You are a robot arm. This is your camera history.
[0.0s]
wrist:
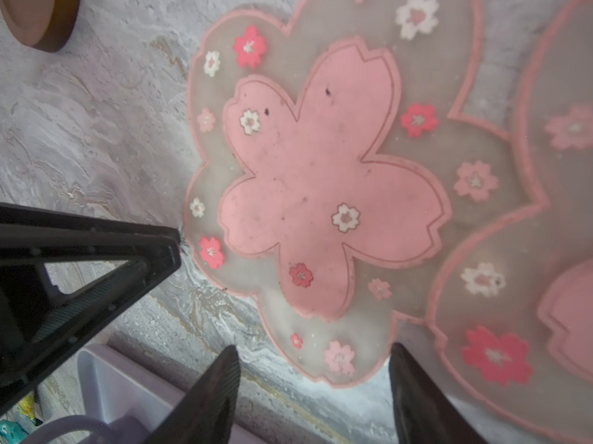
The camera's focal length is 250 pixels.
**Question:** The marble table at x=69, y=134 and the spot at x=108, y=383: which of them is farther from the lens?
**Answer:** The spot at x=108, y=383

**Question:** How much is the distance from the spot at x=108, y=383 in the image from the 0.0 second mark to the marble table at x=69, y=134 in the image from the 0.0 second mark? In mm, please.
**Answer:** Approximately 199 mm

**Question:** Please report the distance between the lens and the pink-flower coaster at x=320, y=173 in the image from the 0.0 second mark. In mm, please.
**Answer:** Approximately 96 mm

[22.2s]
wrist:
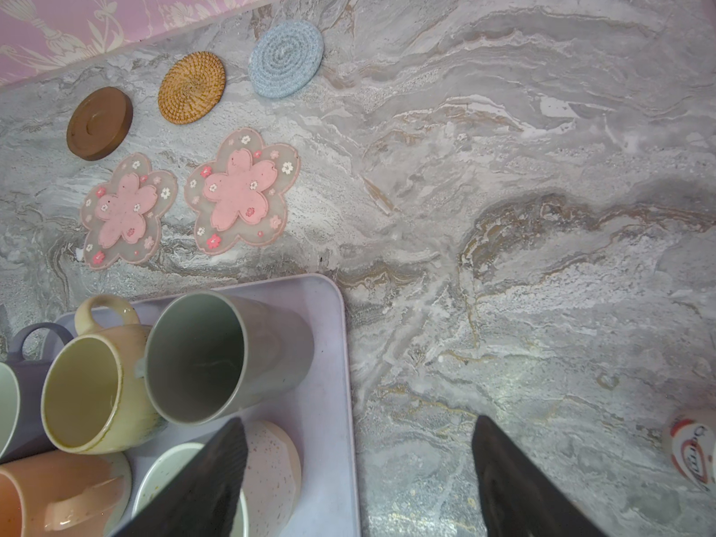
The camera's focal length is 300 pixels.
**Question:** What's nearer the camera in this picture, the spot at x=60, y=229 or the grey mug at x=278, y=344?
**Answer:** The grey mug at x=278, y=344

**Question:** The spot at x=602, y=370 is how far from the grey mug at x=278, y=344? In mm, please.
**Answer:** Approximately 253 mm

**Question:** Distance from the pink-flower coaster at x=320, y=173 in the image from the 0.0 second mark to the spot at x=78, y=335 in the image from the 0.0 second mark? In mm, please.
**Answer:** Approximately 116 mm

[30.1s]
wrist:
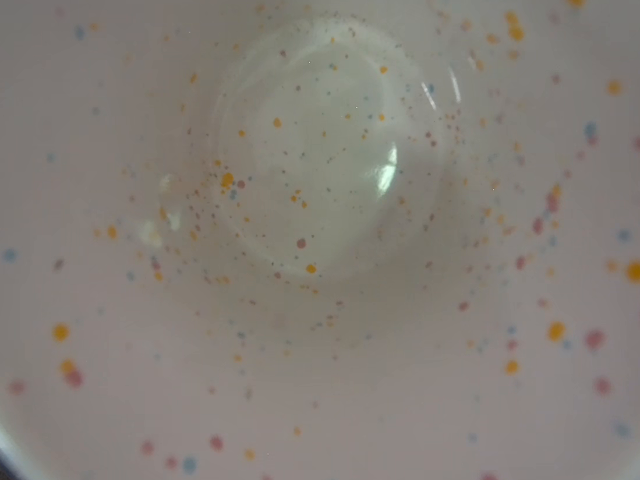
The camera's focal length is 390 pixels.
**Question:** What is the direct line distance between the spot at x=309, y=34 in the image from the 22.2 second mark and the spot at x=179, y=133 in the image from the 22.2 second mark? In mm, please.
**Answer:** Approximately 214 mm

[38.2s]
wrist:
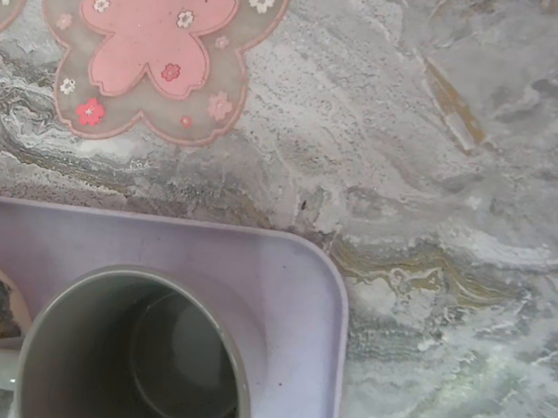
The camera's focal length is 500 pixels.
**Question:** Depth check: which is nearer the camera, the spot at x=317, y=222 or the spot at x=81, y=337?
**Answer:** The spot at x=81, y=337

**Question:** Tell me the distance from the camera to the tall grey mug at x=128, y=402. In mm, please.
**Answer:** Approximately 245 mm

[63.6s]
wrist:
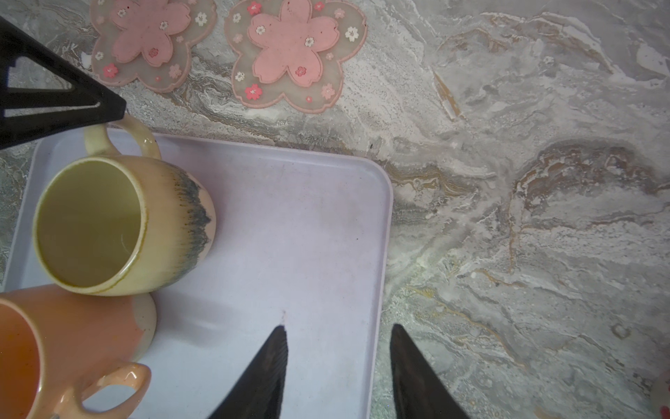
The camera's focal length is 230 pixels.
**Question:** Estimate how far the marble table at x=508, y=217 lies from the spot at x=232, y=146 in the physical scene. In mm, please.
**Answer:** Approximately 272 mm

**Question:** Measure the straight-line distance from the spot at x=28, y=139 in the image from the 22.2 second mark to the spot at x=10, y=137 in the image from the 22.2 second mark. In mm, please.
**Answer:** Approximately 45 mm

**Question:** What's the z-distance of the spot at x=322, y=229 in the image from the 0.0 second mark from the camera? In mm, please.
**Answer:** Approximately 100 mm

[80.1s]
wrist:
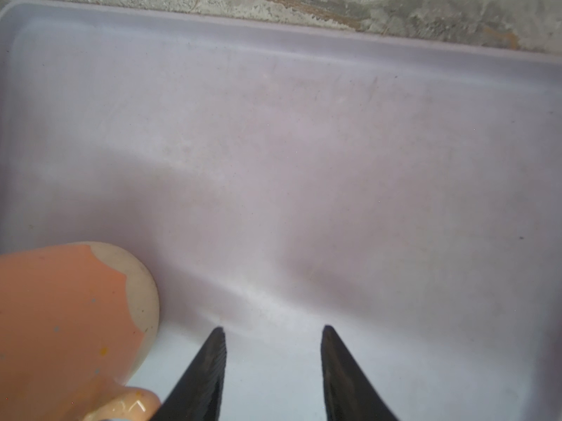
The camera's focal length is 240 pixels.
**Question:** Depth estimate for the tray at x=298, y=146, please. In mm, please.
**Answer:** Approximately 135 mm

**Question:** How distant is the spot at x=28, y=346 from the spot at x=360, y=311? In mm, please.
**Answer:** Approximately 147 mm

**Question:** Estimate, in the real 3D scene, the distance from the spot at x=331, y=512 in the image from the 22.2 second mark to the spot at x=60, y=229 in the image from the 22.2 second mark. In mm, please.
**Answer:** Approximately 495 mm

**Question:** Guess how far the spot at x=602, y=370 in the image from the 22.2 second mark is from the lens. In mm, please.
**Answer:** Approximately 241 mm

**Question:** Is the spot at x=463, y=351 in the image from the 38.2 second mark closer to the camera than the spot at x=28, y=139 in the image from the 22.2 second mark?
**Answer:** Yes

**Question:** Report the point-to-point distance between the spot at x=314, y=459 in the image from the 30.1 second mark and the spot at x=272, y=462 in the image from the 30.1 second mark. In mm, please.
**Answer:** Approximately 7 mm

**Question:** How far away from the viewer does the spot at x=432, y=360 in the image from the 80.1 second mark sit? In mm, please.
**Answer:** Approximately 130 mm

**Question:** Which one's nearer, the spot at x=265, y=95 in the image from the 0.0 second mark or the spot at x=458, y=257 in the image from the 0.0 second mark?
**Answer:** The spot at x=458, y=257 in the image from the 0.0 second mark

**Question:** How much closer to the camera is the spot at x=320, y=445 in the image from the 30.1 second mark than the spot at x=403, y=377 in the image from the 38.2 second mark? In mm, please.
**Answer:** 203 mm

